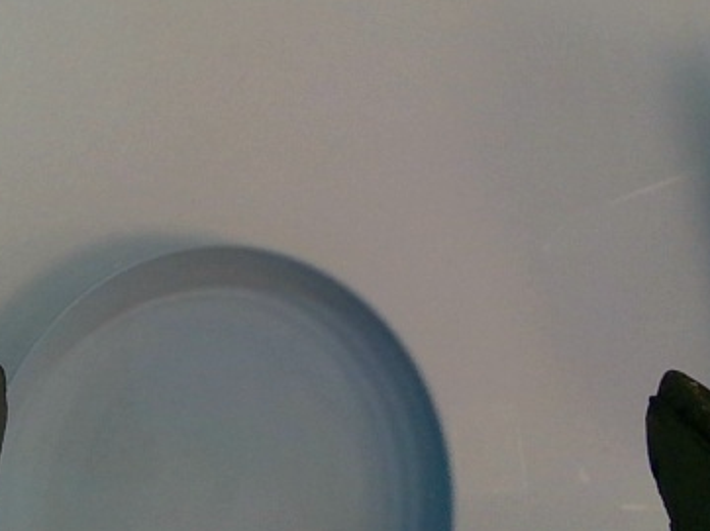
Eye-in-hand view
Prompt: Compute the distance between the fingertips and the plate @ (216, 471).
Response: Around 9.2 inches

